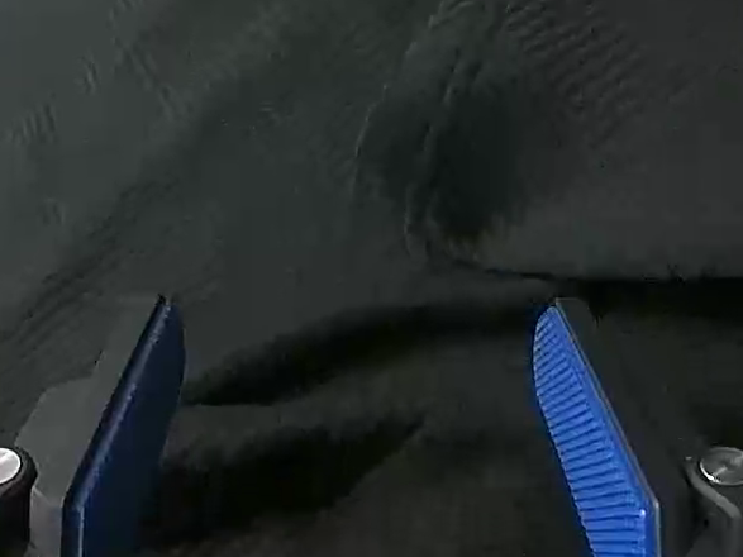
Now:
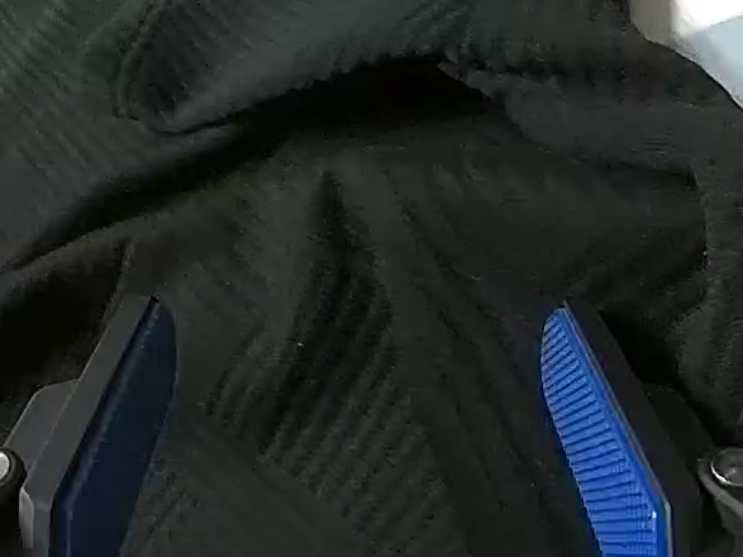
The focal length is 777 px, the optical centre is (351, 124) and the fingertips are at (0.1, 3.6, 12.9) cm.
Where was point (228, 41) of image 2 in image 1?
[548, 164]
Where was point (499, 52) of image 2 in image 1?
out of view
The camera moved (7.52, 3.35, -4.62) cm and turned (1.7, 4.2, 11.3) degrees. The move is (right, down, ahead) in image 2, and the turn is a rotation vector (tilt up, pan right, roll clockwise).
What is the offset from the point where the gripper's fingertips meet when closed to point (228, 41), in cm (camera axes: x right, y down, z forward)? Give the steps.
In image 1: (548, 164)
Lens distortion: small
With the camera's turn undone = (548, 164) rotated by (-1.7, -4.2, -11.3) degrees = (495, 153)
Parallax in x = 495 - 228 = 267 px
Pixels from centre = 495 - 351 = 144 px
Depth = (focal length * move right - pixels from centre * move ahead) / parallax = (777 * 7.52 - 144 * (-4.62)) / 267 = (5843.04 - (-665.28)) / 267 = 6508.32 / 267 = 24.4 cm
Right of the camera = (x - centre x) * depth / focal length = (228 - 351) * 24.4 / 777 = -3.9 cm
Down from the camera = (y - centre y) * depth / focal length = (41 - 124) * 24.4 / 777 = -2.6 cm
From the fingertips = (right, down, depth) - fingertips = (-3.9, -2.6, 24.4) - (0.1, 3.6, 12.9) = (-4.0, -6.2, 11.5) cm
Is that point where the fingertips would close? no
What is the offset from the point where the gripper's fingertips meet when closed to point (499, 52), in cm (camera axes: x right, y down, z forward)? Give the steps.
In image 1: out of view, so can't triangulate
Depth ≈ 16.9 cm
Right of the camera = (x - centre x) * depth / focal length = (499 - 351) * 16.9 / 777 = 3.2 cm
Down from the camera = (y - centre y) * depth / focal length = (52 - 124) * 16.9 / 777 = -1.6 cm
From the fingertips = (right, down, depth) - fingertips = (3.2, -1.6, 16.9) - (0.1, 3.6, 12.9) = (3.1, -5.2, 4.0) cm
Is that point where the fingertips would close? no
